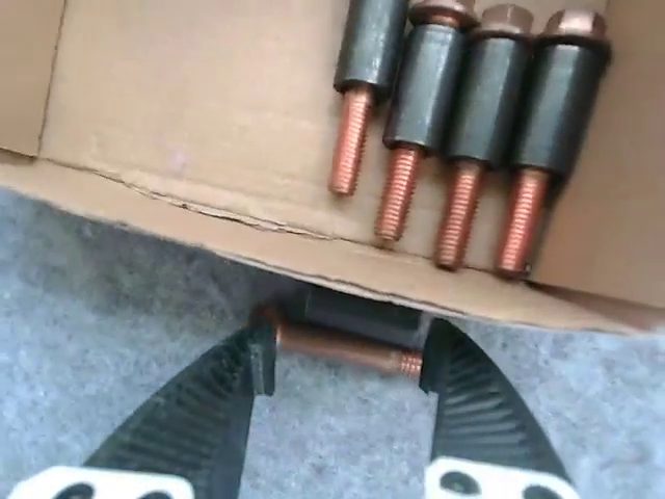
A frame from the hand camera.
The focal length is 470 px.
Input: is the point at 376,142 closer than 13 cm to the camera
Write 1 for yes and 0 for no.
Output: 0
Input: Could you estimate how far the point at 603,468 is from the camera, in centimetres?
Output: Maybe 14.7 cm.
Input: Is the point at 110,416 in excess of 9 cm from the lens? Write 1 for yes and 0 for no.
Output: 1
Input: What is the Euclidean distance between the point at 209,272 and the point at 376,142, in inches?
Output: It's about 2.9 in.
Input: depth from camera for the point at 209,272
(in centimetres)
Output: Roughly 16.7 cm.
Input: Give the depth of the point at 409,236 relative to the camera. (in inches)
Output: 6.1 in.
